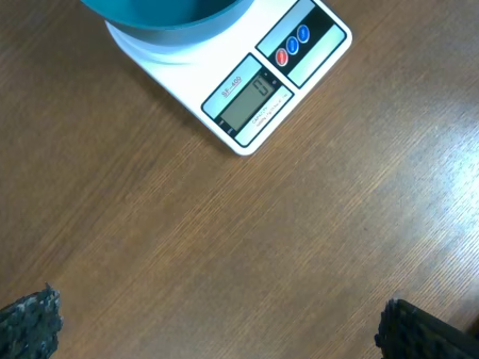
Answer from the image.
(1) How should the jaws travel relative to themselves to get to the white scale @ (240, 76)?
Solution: right: 1.3 centimeters, then up: 2.9 centimeters, then forward: 25.2 centimeters
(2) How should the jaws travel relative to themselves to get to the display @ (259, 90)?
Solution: right: 3.0 centimeters, then up: 1.8 centimeters, then forward: 24.8 centimeters
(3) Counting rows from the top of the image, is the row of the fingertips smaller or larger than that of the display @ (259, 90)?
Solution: larger
